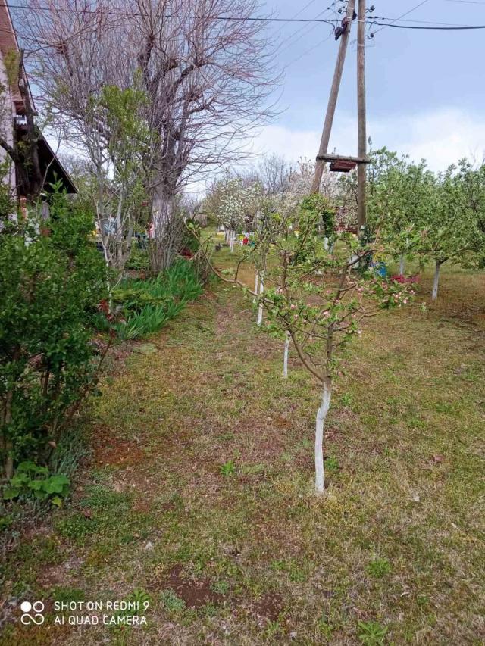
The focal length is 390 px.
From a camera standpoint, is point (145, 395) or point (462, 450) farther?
point (145, 395)

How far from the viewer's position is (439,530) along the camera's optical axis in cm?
262

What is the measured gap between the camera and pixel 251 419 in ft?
13.1

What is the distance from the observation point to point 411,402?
455cm

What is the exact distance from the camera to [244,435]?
3.69 metres

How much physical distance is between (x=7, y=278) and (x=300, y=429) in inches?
112

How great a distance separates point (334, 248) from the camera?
11.0 ft

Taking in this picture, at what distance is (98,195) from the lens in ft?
20.7

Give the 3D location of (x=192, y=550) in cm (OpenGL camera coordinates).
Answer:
(-30, -137, -238)

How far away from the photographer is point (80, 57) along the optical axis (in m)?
7.44

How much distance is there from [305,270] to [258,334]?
375cm

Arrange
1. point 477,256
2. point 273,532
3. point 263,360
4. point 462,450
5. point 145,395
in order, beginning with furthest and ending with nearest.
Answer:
point 477,256
point 263,360
point 145,395
point 462,450
point 273,532

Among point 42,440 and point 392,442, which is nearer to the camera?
point 42,440

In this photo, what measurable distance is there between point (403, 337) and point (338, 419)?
12.3ft

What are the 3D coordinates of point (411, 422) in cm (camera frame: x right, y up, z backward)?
(175, -103, -408)

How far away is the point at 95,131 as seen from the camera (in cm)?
607

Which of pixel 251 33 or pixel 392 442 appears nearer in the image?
pixel 392 442

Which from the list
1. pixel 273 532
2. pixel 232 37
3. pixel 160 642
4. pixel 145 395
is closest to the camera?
pixel 160 642

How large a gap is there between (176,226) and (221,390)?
543 centimetres

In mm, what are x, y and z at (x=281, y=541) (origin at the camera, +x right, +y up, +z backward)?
(245, -1373, -2473)

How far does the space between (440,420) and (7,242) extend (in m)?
4.20

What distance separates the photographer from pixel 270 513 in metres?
2.71

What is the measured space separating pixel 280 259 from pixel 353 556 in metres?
2.23
